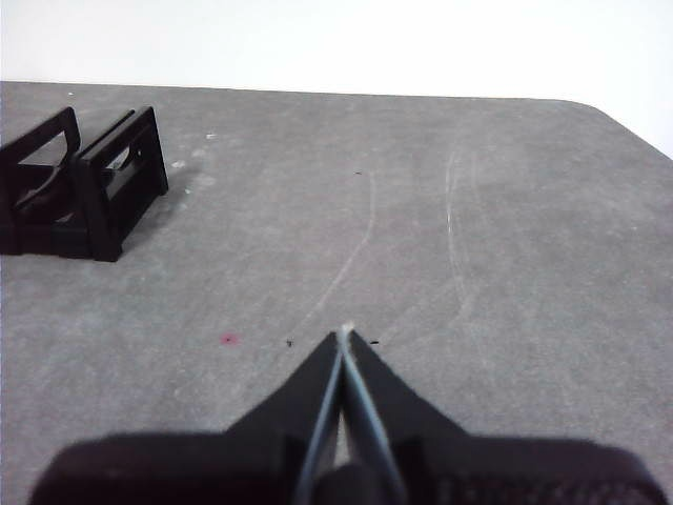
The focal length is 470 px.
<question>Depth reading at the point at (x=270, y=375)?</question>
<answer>26 cm</answer>
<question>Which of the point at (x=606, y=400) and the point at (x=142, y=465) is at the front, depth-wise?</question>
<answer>the point at (x=142, y=465)</answer>
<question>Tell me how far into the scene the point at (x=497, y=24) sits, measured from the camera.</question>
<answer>66 cm</answer>
